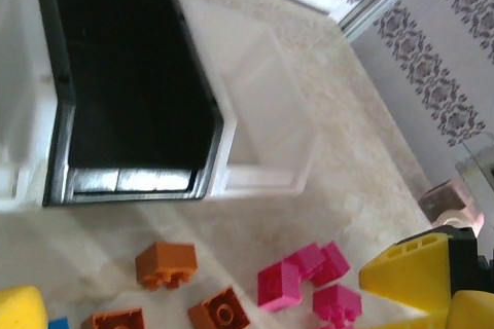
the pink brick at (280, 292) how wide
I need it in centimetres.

roughly 3.6 centimetres

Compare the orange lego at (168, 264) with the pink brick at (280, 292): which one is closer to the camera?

the orange lego

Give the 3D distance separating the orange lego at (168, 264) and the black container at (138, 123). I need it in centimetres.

roughly 13.9 centimetres

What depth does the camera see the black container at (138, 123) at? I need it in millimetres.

roughly 353 millimetres

